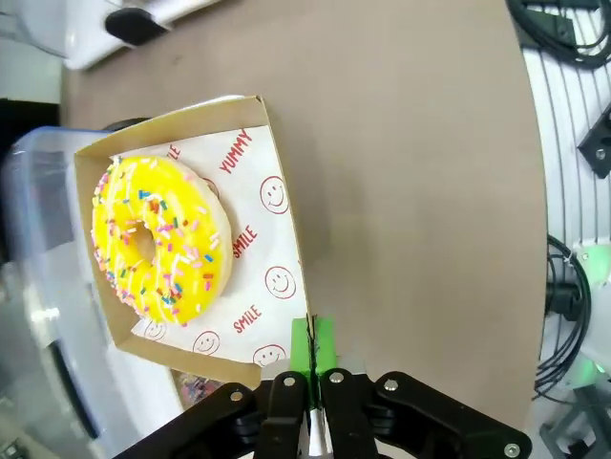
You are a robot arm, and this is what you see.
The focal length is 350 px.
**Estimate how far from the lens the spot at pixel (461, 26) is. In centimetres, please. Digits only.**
25.9

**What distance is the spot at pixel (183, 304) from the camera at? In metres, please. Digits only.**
0.162

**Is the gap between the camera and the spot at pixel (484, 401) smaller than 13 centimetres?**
No

